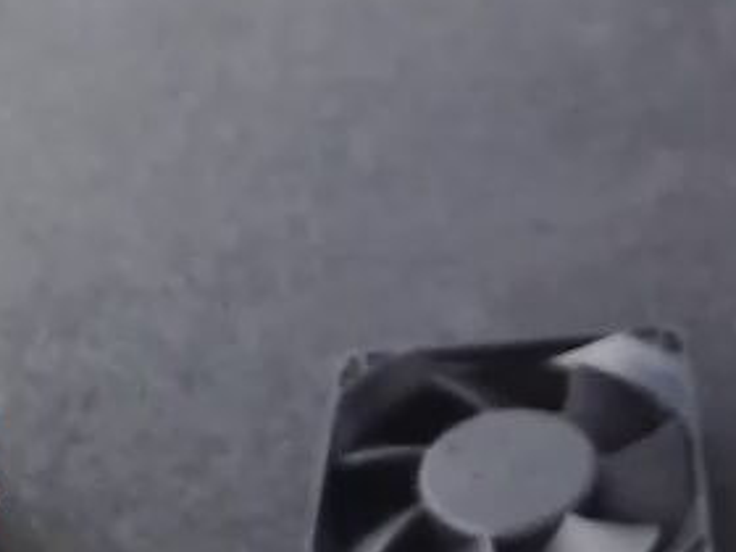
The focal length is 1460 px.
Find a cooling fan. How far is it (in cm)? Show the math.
Position in the image: (511, 500)
Edges: (316, 512), (705, 500)
Apparent size = √((705 − 316)² + (512 − 500)²) = 389 px
Actual size ≈ 8.9 cm
Distance from the camera = focal length × actual size ÷ apparent size = 1460 × 8.9 ÷ 389 = 33.4 cm
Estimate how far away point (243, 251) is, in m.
0.48
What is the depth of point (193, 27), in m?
0.65
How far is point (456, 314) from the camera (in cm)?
43.9
